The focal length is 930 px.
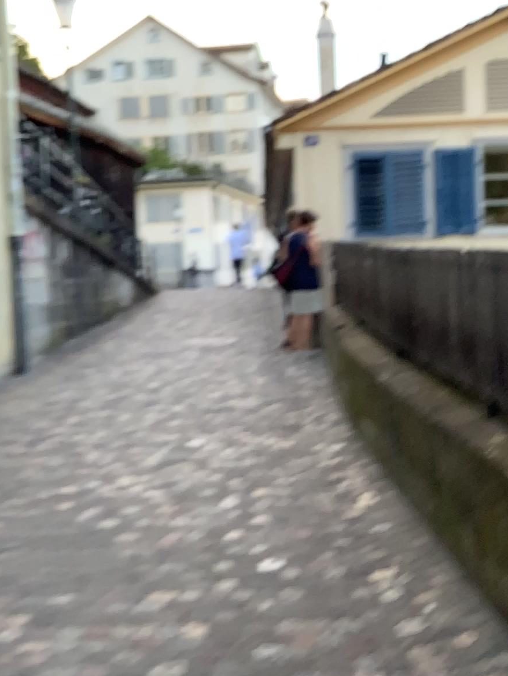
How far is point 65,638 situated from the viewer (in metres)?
3.22

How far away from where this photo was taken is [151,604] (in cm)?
350

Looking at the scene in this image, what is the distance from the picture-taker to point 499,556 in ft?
10.4

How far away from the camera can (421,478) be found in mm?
4440

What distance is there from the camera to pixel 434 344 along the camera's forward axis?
4.56 metres

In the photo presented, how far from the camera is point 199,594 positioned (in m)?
3.57

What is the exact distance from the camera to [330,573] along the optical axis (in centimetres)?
374

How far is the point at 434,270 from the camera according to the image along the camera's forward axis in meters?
4.34
